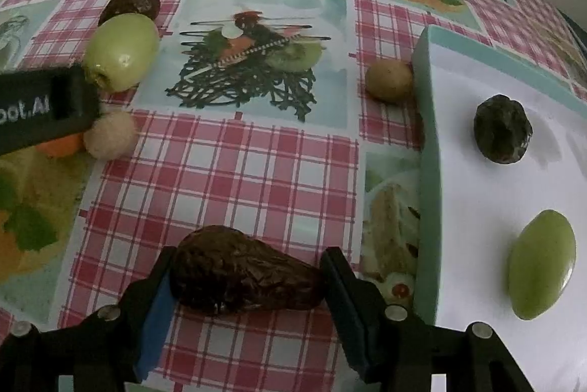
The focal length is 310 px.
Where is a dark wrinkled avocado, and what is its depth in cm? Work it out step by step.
Pixel: (245, 272)
Opposite edges: (172, 272), (313, 265)
Size in pixels = √((313 - 172)² + (272 - 265)²) = 141 px
Actual size ≈ 5.0 cm
Depth = focal length · actual size / size in pixels = 310 · 5.0 / 141 = 11.0 cm
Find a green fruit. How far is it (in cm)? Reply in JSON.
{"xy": [122, 51], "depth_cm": 13.9}
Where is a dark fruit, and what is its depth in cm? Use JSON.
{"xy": [502, 129], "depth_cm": 11.8}
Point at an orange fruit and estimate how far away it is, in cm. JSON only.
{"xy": [62, 145], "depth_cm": 13.2}
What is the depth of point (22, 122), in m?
0.076
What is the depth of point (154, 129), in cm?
15.4
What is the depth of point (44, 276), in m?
0.121
